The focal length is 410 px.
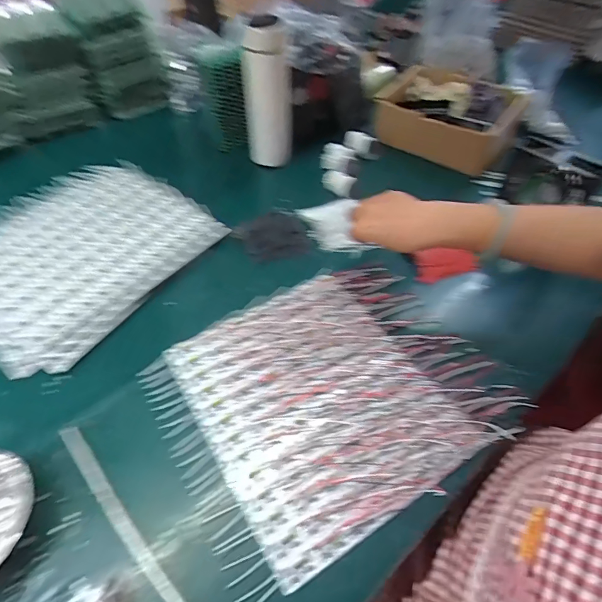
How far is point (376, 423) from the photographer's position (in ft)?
1.450

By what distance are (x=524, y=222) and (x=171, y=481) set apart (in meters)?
0.455

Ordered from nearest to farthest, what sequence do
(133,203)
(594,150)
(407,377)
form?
1. (407,377)
2. (133,203)
3. (594,150)

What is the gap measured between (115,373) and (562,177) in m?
0.652

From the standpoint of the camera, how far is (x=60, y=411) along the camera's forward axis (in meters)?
0.457

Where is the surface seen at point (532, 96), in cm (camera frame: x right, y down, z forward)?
(40.5, -35.7, 71.5)

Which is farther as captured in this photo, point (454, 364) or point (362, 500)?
point (454, 364)

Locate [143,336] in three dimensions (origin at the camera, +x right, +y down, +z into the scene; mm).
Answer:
(-205, 46, 534)

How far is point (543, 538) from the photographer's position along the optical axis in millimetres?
272

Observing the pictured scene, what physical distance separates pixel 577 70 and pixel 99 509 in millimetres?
1208

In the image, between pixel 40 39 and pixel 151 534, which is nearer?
pixel 151 534

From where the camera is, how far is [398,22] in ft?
3.677

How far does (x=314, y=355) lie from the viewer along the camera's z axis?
1.632ft

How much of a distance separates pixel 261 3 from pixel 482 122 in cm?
140.6

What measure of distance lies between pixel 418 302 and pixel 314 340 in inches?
6.22

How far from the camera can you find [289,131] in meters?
0.721

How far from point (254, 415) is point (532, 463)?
0.312 meters

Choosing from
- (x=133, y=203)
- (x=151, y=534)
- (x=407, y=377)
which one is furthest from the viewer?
(x=133, y=203)

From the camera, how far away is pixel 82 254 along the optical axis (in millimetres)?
570

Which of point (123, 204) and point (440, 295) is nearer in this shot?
point (440, 295)

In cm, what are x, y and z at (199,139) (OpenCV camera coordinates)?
(-20.9, -33.2, 84.0)

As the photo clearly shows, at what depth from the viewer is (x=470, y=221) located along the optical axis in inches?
17.59

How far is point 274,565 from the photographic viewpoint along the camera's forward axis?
366 mm
